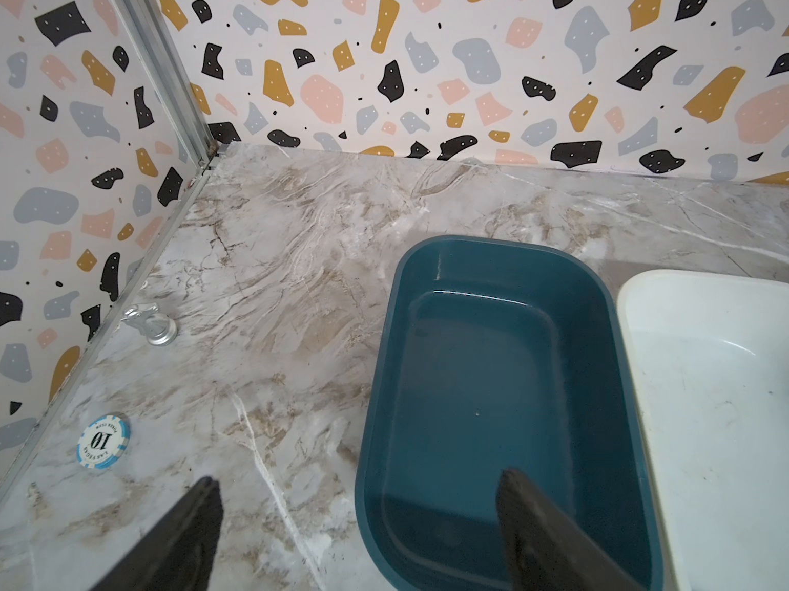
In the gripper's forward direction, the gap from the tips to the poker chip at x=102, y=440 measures fourteen centimetres.
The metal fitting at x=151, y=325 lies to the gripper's left.
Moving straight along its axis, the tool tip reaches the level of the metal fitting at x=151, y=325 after twenty-one centimetres.
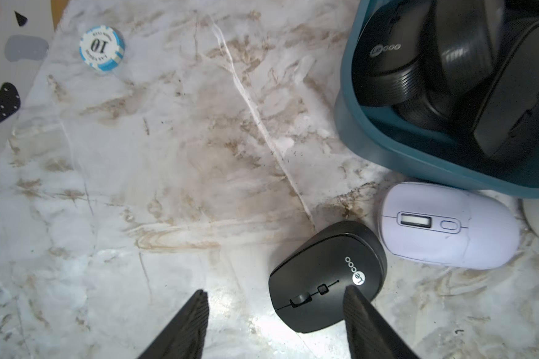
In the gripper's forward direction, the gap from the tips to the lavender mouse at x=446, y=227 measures six centimetres.
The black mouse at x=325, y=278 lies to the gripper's right.
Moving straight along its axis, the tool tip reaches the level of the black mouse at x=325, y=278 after four centimetres.
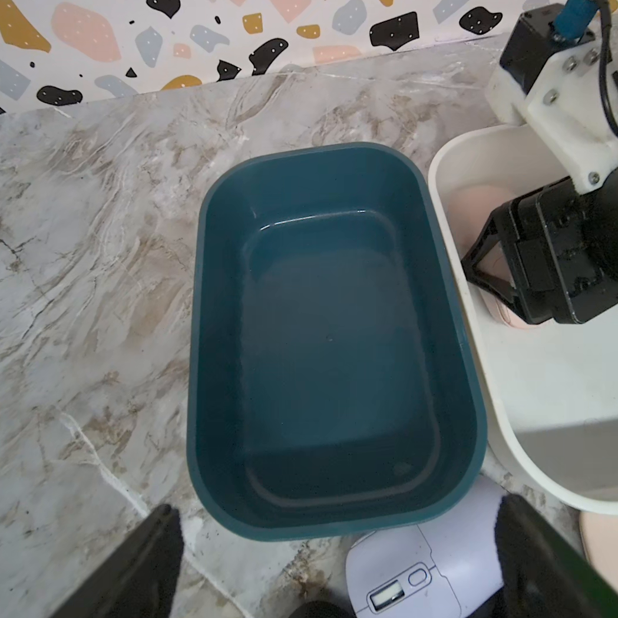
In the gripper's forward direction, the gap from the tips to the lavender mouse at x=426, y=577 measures six centimetres.
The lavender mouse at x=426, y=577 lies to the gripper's right.
